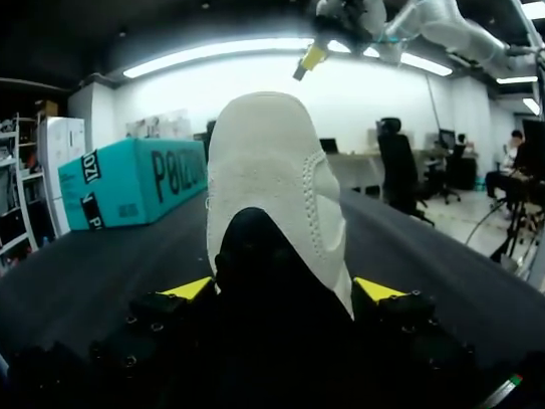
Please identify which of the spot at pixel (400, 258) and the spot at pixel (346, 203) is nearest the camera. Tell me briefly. That would be the spot at pixel (400, 258).
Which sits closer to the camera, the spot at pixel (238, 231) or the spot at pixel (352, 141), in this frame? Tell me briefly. The spot at pixel (238, 231).
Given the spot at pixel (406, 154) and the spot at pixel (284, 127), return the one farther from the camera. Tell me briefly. The spot at pixel (406, 154) sits farther back.
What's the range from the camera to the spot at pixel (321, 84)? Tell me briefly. The camera is 289.7 cm from the spot at pixel (321, 84).
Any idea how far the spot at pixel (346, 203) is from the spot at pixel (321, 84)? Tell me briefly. roughly 323.4 cm
